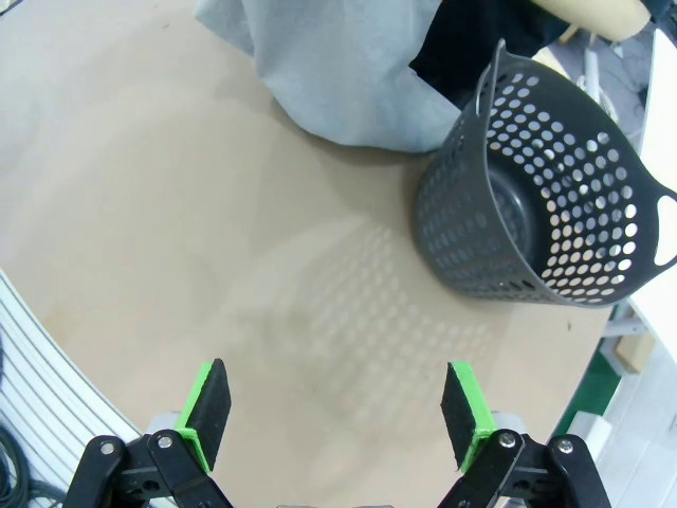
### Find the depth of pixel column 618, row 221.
349 millimetres

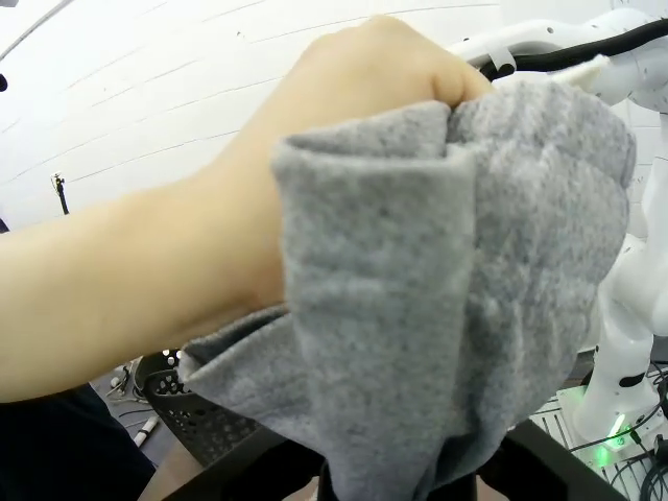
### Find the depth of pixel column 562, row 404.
684 millimetres

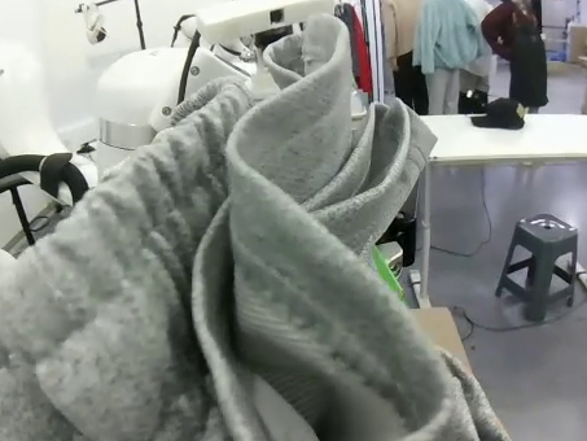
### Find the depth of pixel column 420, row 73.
3820 millimetres

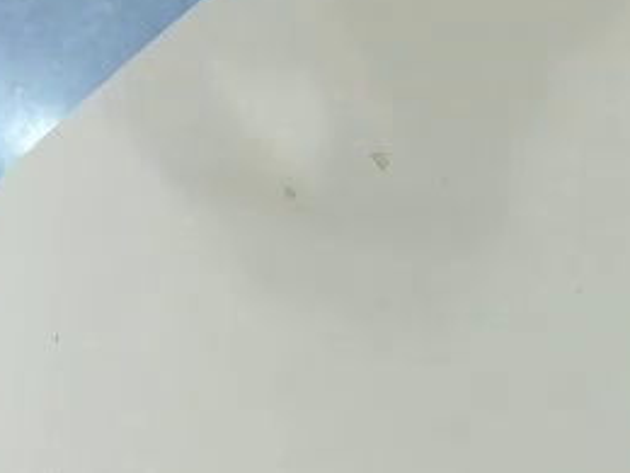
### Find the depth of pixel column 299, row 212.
516 millimetres

